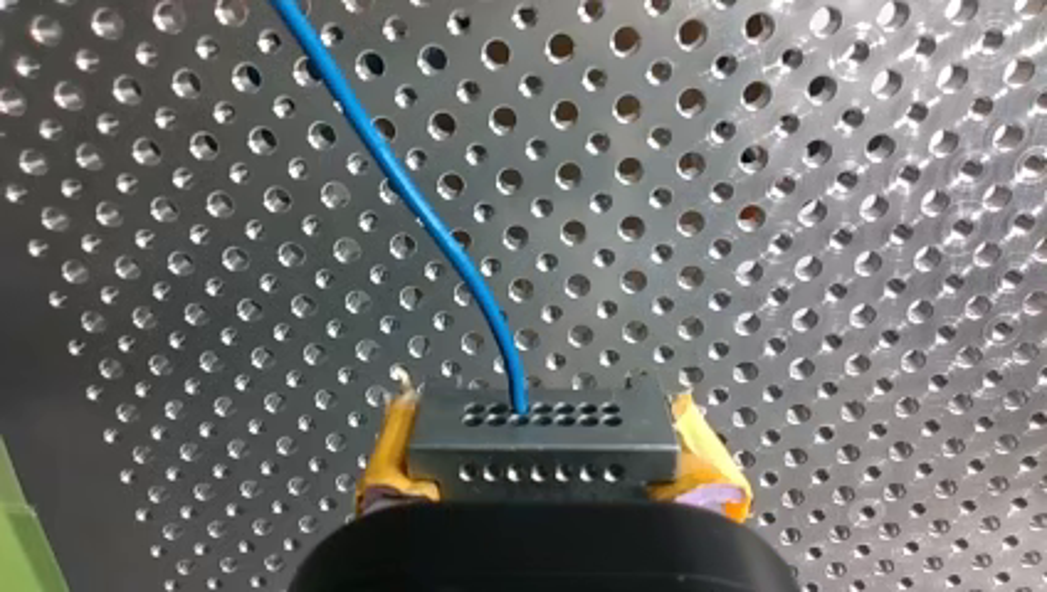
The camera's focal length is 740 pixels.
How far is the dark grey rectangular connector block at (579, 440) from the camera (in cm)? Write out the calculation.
True size ≈ 4.0 cm
Endpoints: (410, 448), (671, 436)
Size in the image = sqrt((671 - 410)^2 + (448 - 436)^2) = 261 px
Depth = focal length * true size / size in the image = 740 * 4.0 / 261 = 11.3 cm
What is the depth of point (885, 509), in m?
0.30
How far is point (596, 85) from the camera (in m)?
0.24
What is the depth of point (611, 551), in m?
0.08
